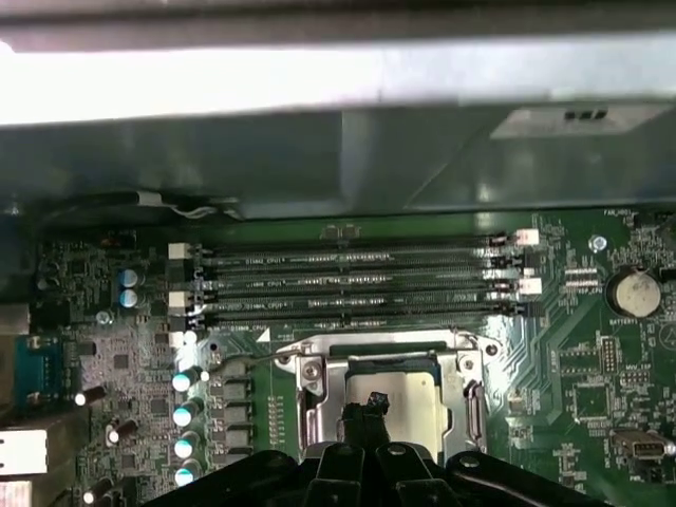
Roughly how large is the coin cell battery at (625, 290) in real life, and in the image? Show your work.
Actual size ≈ 2.4 cm
Opposite edges: (606, 288), (661, 295)
Apparent size = √((661 - 606)² + (295 - 288)²) = 55 px
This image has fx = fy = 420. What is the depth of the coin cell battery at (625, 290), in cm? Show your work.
Distance = focal length · actual size / apparent size = 420 · 2.4 / 55 = 18.3 cm
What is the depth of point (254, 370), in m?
0.193
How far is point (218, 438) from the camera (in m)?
0.190
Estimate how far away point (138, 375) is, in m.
0.193
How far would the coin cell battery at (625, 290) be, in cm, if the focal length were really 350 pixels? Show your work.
Distance = focal length · actual size / apparent size = 350 · 2.4 / 55 = 15.3 cm
